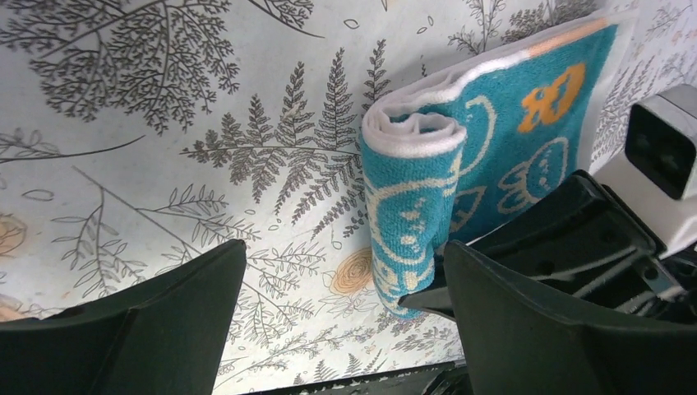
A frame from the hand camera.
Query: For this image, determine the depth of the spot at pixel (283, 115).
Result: 14 centimetres.
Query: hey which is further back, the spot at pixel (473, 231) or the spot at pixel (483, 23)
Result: The spot at pixel (473, 231) is the more distant one.
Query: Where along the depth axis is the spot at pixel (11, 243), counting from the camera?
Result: About 11 centimetres from the camera.
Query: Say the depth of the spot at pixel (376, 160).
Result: That's 14 centimetres.
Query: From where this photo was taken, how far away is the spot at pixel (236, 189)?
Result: The spot at pixel (236, 189) sits about 15 centimetres away.
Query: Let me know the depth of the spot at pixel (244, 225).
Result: Maybe 16 centimetres.
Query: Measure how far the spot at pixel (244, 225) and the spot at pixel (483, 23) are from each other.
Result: They're about 15 centimetres apart.
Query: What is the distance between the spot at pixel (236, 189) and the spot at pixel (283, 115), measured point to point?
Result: I get 4 centimetres.
